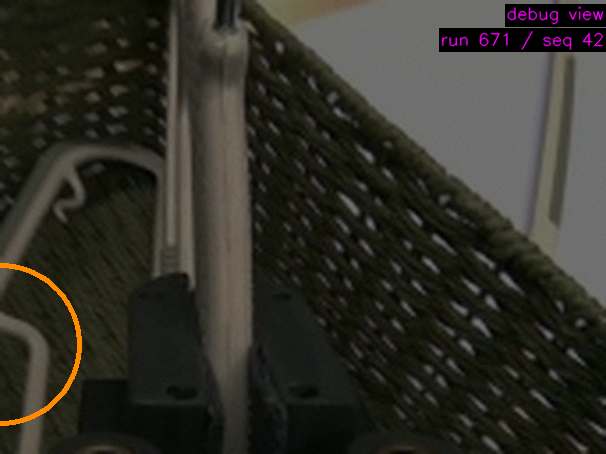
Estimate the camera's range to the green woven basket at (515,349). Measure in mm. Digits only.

244

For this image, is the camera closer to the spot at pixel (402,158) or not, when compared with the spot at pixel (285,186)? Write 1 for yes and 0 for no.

1

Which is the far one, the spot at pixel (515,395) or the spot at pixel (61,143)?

spot at pixel (61,143)

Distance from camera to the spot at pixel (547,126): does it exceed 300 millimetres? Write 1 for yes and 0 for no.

1

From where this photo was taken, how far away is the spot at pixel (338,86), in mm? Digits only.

267

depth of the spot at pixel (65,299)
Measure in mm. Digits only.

322

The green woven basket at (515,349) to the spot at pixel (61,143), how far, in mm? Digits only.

210

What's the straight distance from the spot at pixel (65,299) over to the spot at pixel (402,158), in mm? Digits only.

158

